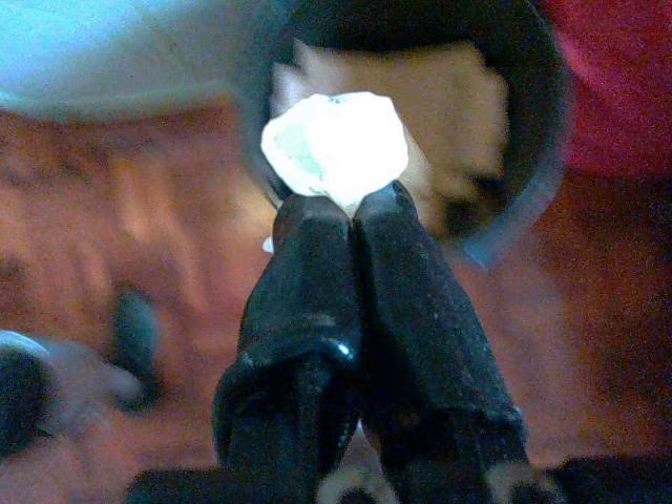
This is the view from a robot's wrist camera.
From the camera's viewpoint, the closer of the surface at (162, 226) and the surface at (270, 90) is the surface at (270, 90).
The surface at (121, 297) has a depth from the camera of 67 centimetres.
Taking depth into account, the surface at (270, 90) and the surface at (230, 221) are 27 centimetres apart.
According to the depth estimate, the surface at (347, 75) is 48 centimetres from the camera.
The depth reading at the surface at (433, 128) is 45 centimetres.
